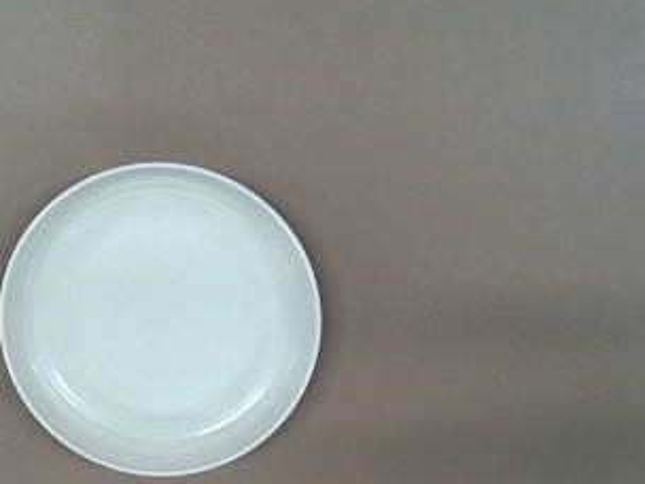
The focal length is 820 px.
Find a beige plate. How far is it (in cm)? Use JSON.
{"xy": [158, 321], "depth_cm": 52.8}
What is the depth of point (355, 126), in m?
0.50
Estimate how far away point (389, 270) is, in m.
0.52
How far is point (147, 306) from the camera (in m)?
0.53
